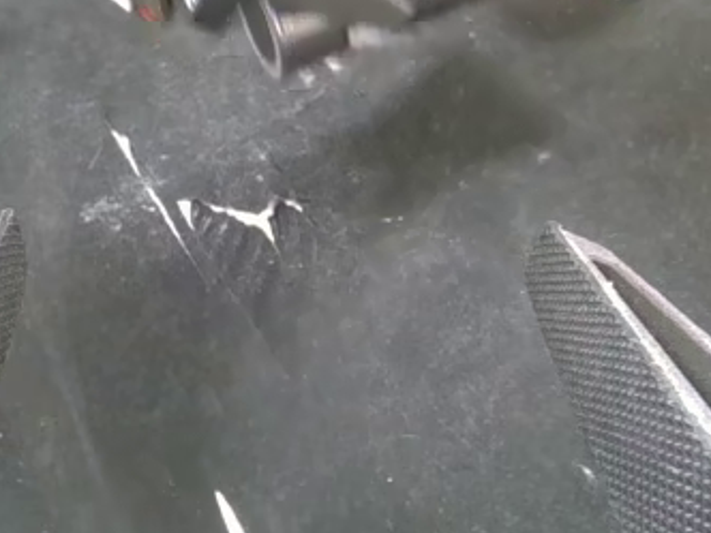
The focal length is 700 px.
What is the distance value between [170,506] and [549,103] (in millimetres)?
250

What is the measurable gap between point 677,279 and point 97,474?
0.252 m

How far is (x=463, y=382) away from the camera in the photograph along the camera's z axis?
11.50 inches

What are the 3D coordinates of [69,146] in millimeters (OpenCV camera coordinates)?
(-161, -68, 372)

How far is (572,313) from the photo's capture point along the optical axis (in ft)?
0.433

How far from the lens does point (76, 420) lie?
0.982 feet

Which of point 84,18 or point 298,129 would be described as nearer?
point 298,129

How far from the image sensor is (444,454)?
0.280m

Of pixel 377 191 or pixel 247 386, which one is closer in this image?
pixel 247 386

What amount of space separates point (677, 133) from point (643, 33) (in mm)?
59

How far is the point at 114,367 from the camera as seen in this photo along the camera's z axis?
309 millimetres

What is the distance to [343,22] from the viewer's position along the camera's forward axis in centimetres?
26.4

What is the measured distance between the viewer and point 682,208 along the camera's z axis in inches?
12.43

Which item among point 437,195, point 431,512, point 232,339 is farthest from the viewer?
point 437,195

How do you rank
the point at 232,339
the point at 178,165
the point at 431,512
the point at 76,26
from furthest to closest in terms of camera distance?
the point at 76,26 → the point at 178,165 → the point at 232,339 → the point at 431,512

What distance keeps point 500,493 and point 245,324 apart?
125 mm

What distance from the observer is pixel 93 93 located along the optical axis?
388 millimetres

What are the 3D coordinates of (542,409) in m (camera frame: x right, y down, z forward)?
(0.070, 0.055, 0.284)

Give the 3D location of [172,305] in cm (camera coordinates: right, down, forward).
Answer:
(-8.7, 1.8, 32.1)

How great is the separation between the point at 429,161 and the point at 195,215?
0.380 ft

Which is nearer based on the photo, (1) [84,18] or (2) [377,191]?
(2) [377,191]

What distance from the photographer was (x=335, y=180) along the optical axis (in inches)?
13.50

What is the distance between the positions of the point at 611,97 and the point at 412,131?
8.9cm
